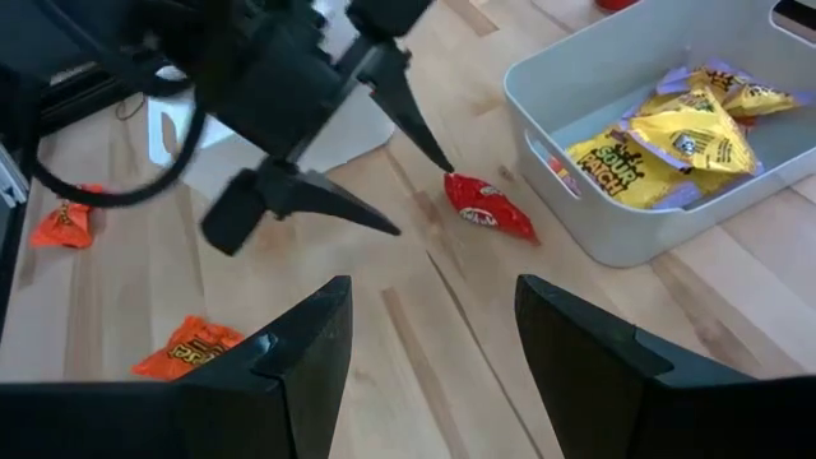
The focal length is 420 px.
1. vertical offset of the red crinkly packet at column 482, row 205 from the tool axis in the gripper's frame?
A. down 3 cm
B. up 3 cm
A
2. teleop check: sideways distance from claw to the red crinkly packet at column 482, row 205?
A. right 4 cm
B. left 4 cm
A
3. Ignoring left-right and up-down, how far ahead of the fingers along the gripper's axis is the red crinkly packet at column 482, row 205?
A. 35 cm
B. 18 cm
B
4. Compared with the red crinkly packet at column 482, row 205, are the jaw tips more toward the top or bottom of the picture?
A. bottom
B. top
A
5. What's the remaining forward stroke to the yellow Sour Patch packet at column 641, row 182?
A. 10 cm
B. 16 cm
B
